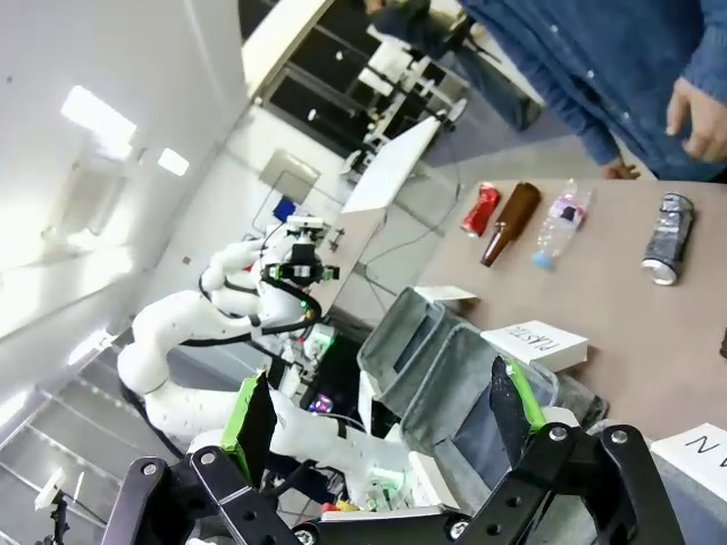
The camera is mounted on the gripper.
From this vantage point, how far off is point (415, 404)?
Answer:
0.67 m
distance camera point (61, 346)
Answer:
3.06 m
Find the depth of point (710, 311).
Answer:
0.35 m
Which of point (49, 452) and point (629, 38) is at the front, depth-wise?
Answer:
Point (629, 38)
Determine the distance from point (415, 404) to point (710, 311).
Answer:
0.48 m
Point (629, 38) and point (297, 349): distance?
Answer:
1.97 m
